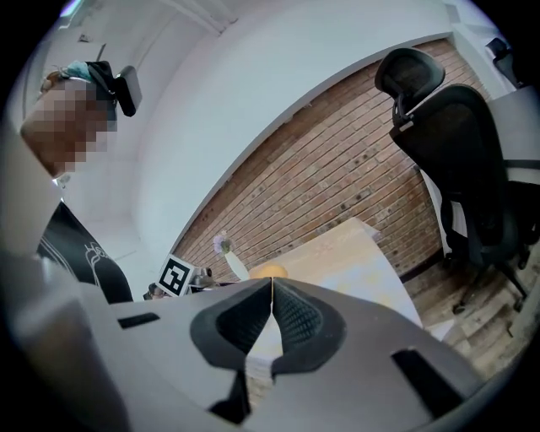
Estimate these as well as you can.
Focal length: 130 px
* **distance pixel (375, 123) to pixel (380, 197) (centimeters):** 46
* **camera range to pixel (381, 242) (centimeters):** 67
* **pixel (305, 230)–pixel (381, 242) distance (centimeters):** 53
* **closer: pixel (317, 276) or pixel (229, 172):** pixel (317, 276)
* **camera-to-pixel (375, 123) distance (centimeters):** 53
